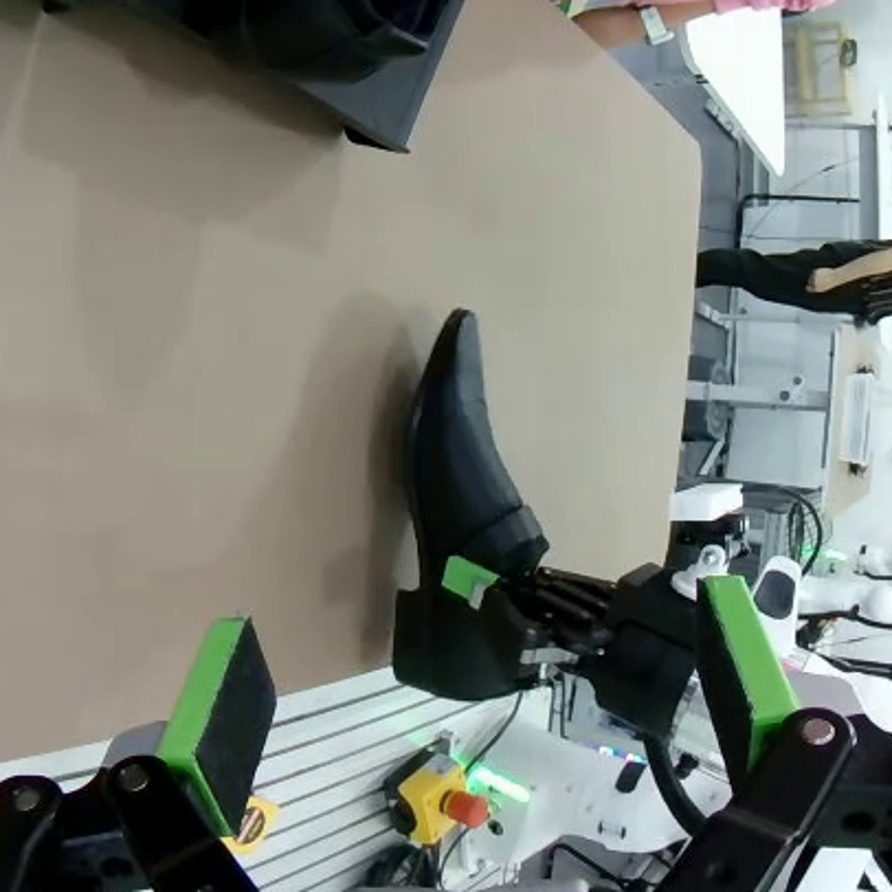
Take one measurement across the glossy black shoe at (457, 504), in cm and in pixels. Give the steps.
Physical span ≈ 7.9 cm
Edge pixels: (409, 501), (528, 509)
Span in pixels = sqrt((528 - 409)^2 + (509 - 501)^2) = 119 px
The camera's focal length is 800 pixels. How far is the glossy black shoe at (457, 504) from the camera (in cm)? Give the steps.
Distance = focal length * physical span / span in pixels = 800 * 7.9 / 119 = 53.1 cm
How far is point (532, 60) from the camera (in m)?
0.680
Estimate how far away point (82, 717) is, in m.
0.372
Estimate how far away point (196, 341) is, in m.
0.425
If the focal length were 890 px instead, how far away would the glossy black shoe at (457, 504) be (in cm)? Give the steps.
Distance = focal length * physical span / span in pixels = 890 * 7.9 / 119 = 59.1 cm
